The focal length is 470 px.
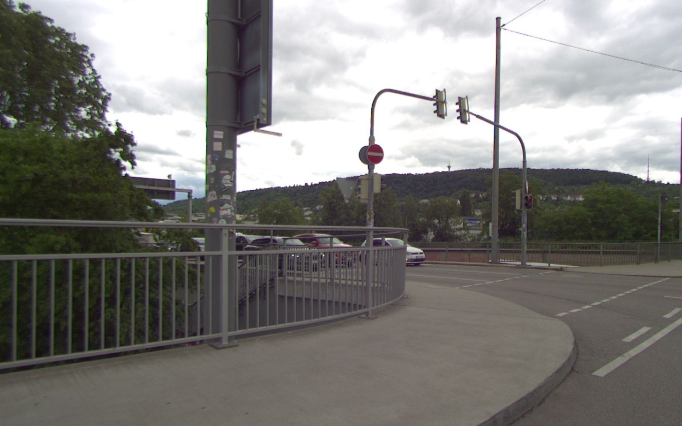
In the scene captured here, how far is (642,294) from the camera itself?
11.4 m

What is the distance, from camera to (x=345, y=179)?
1430 centimetres

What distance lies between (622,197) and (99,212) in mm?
64169

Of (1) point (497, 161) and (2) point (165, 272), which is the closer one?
(2) point (165, 272)

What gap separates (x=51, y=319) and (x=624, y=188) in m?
66.0

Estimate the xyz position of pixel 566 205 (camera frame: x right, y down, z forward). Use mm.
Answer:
(32635, -1048, 65199)

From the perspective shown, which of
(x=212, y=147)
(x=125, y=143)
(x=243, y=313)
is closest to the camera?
(x=212, y=147)

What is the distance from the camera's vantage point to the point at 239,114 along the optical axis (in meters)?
5.66

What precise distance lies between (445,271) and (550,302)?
8.37 m

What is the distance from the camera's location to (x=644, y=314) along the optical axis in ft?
27.7

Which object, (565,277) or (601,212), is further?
(601,212)

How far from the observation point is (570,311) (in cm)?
882

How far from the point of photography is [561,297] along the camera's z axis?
10744 millimetres

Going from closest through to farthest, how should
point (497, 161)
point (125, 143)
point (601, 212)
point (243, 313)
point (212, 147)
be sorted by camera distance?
point (212, 147) < point (125, 143) < point (243, 313) < point (497, 161) < point (601, 212)

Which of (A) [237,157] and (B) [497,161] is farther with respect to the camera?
(B) [497,161]

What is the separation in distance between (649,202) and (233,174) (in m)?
66.5

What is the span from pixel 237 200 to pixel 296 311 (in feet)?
31.1

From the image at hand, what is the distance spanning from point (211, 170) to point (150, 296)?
5.12ft

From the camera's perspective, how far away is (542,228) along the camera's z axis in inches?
2514

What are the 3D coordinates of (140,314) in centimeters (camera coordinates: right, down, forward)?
(-521, 256, 1249)

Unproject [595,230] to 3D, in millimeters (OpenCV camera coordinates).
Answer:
(33788, 2257, 59672)

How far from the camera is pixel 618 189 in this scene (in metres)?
60.9

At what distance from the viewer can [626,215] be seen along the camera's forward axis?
57.7 metres
